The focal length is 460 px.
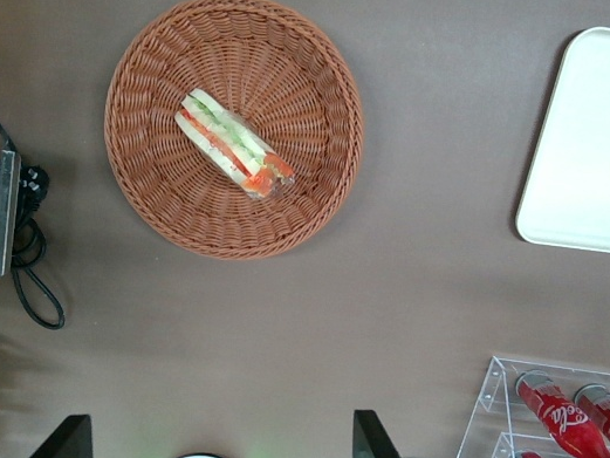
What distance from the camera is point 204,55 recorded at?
0.528 m

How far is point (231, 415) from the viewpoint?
0.678 metres

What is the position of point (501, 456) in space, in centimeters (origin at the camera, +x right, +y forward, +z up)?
(30.9, 71.3, -35.8)

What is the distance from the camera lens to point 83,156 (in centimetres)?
56.4

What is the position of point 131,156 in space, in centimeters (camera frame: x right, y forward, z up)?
(-20.5, 53.0, 8.6)

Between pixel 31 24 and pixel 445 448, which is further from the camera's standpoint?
pixel 445 448

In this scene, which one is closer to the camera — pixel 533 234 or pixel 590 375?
pixel 533 234

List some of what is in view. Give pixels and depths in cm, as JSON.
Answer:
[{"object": "table", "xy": [295, 342], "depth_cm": 64.8}, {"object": "sandwich", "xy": [234, 145], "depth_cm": 46.5}, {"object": "round reddish-brown basket", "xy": [295, 207], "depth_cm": 56.9}, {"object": "cream tray", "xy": [598, 144], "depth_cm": 58.7}]

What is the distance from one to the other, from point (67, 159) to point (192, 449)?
1.537 ft

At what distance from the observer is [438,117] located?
57.1 centimetres

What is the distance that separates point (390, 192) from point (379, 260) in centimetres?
9.4

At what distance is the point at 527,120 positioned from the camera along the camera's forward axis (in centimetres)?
57.7

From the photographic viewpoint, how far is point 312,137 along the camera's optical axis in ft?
1.820

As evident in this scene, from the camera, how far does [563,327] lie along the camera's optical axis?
0.659 metres

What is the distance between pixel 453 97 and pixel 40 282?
58.8cm

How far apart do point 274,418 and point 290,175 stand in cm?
38.3

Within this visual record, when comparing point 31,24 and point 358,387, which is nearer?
point 31,24

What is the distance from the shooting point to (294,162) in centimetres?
56.1
